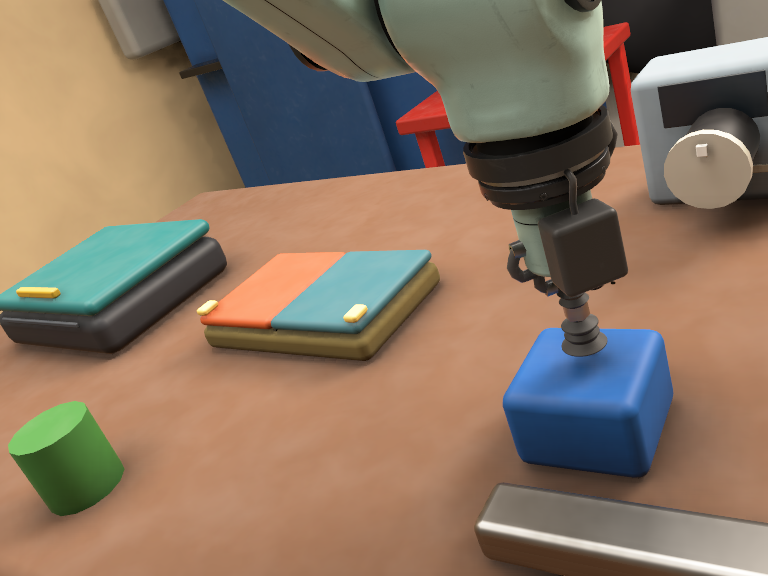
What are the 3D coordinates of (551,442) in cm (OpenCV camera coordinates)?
(9.3, 8.5, 40.2)

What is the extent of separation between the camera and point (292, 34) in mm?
331

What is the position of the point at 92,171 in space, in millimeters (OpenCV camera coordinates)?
(-1142, -456, 2846)

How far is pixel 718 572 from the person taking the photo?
30.1cm

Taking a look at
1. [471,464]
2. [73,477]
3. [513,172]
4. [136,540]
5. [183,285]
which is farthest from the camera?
[183,285]

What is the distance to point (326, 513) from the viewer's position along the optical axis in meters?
0.447

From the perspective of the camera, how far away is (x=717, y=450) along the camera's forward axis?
0.390 meters

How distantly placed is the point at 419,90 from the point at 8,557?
7.175 feet

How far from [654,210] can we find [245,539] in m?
0.449

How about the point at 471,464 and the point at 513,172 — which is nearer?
the point at 513,172

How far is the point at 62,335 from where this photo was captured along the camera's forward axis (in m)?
0.789

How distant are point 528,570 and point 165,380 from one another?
16.59 inches

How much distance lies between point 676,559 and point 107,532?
1.225 ft

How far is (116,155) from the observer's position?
2.928 m

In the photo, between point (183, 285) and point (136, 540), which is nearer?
point (136, 540)

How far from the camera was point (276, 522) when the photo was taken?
455 millimetres

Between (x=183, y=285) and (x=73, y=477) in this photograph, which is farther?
(x=183, y=285)

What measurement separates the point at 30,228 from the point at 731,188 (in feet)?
8.603

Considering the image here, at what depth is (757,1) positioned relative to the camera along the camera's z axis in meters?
2.605

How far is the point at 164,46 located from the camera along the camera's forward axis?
9.700 feet

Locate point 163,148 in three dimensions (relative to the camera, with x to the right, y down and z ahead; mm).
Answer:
(-942, -596, 3104)

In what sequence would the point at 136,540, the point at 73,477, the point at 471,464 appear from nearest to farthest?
the point at 471,464
the point at 136,540
the point at 73,477
